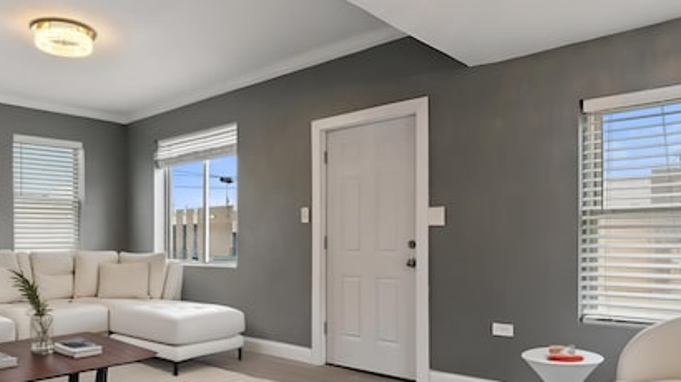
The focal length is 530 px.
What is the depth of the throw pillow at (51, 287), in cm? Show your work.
Endpoints: (34, 279), (73, 279)
Real span ≈ 38.5 cm
Apparent span = 73 - 34 = 39 px
Depth = focal length × real span / apparent span = 530 × 38.5 / 39 = 523.2 cm
